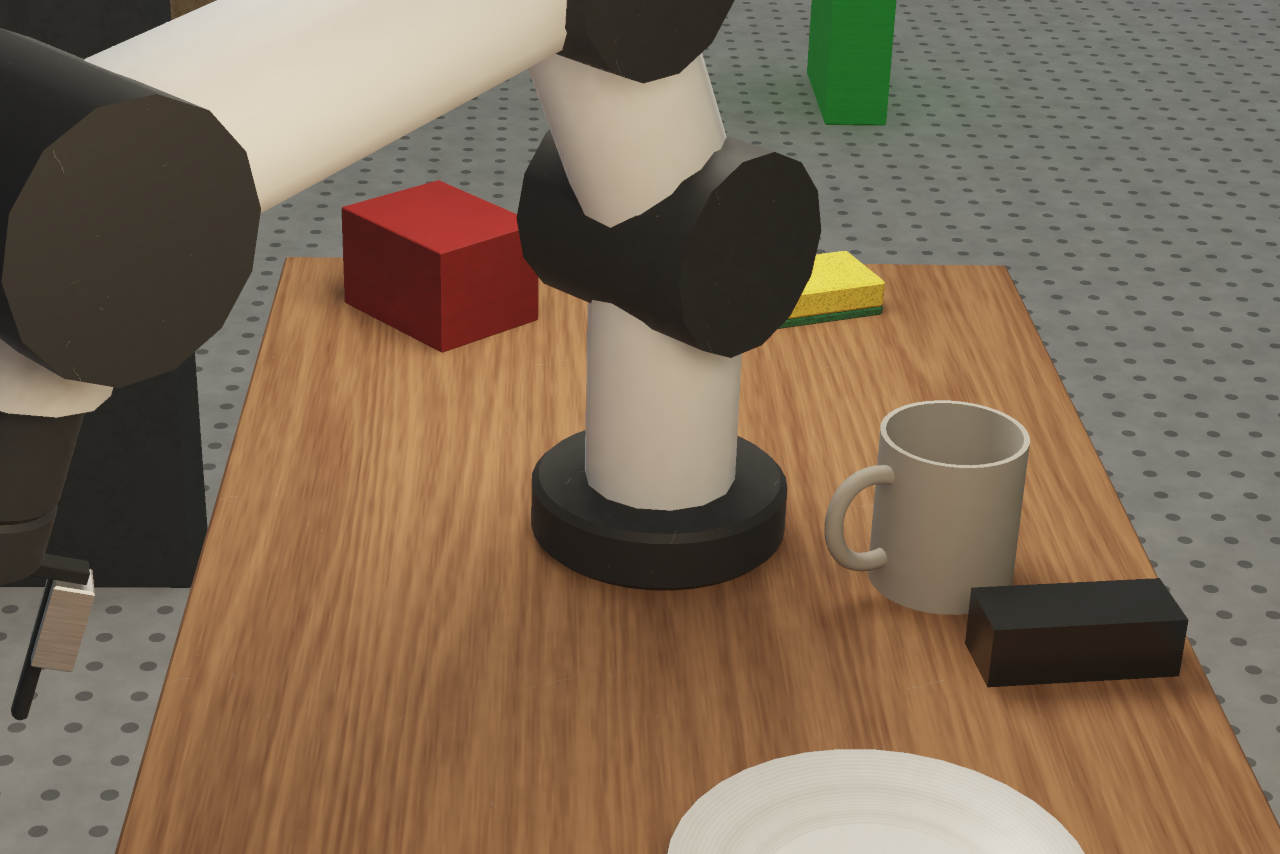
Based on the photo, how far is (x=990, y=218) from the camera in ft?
12.234

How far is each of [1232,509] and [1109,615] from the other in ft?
5.932

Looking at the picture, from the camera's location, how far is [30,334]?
0.754 meters

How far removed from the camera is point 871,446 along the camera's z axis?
131.9cm

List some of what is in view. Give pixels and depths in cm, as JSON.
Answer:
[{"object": "block", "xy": [1075, 632], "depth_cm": 107.7}]

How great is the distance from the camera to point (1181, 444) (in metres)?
2.976

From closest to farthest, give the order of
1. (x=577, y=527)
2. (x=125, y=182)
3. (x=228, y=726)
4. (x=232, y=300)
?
1. (x=125, y=182)
2. (x=232, y=300)
3. (x=228, y=726)
4. (x=577, y=527)

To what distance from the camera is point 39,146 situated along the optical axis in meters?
0.735

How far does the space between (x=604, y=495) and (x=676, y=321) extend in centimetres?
13.7

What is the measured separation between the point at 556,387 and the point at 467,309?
91mm

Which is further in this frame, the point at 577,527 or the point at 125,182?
the point at 577,527

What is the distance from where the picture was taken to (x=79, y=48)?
226.0 centimetres

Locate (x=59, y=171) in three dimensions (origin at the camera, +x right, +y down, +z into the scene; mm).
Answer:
(-199, -88, 740)

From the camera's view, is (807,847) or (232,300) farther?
(807,847)

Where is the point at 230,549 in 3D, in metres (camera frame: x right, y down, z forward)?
(-0.225, 0.067, 1.186)

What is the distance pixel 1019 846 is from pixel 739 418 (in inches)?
17.78

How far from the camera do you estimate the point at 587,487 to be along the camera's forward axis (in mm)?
1188

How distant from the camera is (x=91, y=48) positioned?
2261 mm
